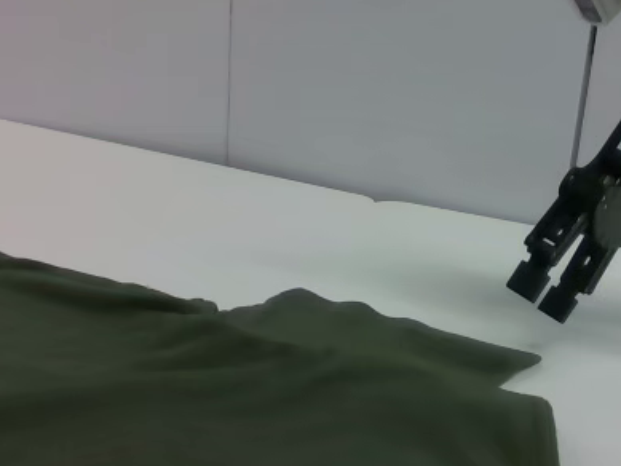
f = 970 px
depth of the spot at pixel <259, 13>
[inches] About 39.0 in.
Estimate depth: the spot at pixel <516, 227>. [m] About 0.892 m.
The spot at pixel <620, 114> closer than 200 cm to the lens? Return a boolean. True
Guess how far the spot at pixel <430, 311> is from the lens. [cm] About 66.7 cm.
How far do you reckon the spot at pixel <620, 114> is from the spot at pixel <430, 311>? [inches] About 11.9 in.
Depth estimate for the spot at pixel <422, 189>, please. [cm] About 95.0 cm.
